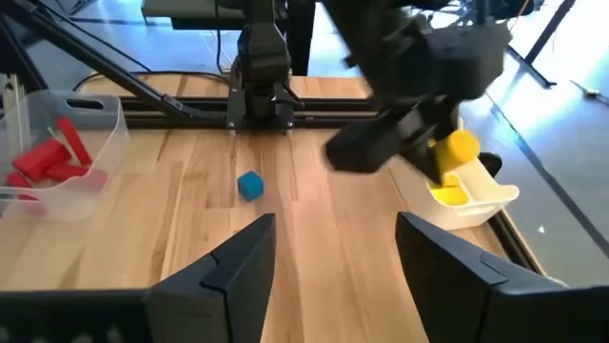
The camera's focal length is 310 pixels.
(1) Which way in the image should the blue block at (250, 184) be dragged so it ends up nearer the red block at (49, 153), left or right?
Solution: left
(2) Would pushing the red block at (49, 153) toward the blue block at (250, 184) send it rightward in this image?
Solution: yes
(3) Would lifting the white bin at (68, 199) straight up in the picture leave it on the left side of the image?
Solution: yes
